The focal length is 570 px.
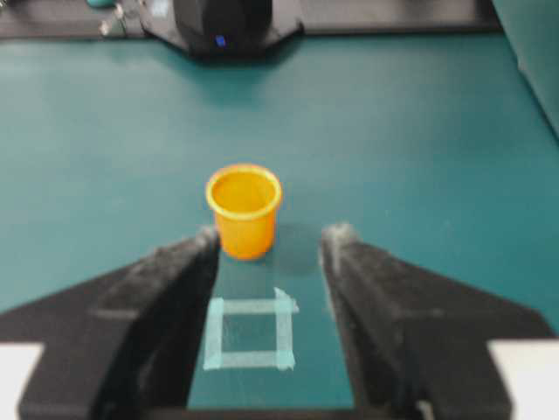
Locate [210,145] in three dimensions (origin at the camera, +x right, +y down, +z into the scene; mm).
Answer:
(-67, -73, 573)

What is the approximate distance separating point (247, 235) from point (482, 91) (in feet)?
1.192

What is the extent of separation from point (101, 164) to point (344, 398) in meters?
0.323

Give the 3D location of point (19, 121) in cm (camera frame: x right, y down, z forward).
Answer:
(-26.9, -10.2, 59.6)

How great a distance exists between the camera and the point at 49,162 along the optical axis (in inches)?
21.78

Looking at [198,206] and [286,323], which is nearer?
[286,323]

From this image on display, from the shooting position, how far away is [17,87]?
0.637 meters

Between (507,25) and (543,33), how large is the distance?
0.218 ft

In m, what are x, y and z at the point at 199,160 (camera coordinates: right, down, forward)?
(-0.075, -0.056, 0.557)

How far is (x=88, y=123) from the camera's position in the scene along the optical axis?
59.5 centimetres

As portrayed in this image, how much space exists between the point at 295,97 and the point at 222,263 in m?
0.247

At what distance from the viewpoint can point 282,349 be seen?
1.363 ft

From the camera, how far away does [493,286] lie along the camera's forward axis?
1.505ft

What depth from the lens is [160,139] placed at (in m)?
0.578

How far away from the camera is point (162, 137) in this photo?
58.1cm

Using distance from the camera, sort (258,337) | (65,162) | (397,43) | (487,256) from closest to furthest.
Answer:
(258,337)
(487,256)
(65,162)
(397,43)

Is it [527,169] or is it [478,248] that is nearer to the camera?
[478,248]

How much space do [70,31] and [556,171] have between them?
58.3 centimetres

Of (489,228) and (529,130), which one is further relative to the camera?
(529,130)

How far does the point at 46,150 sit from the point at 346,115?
310 mm

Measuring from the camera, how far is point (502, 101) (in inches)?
24.93

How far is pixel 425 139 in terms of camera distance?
58.5 cm

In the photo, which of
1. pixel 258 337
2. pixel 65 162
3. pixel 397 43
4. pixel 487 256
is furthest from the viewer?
pixel 397 43
